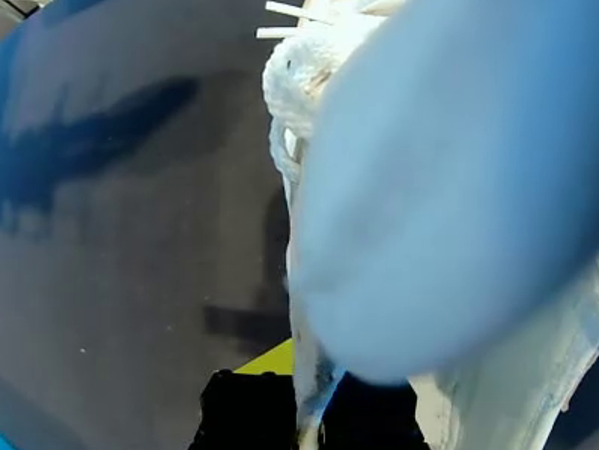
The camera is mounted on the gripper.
1. How far are the spot at pixel x=38, y=205 and the spot at pixel x=122, y=252 from each other, in mm? Tell me briefly.
I'd say 124 mm.
2. How far is the spot at pixel x=252, y=92 from the spot at pixel x=60, y=187, in mm? Tell me briefly.
approx 180 mm
3. How far is the spot at pixel x=39, y=240 from me, looking through this camera, in mm? Tell me briefly.
214 mm from the camera.
4. How far off is the spot at pixel x=149, y=164 from whoever took this picture, in mm? Tell me briefly.
Roughly 191 mm.
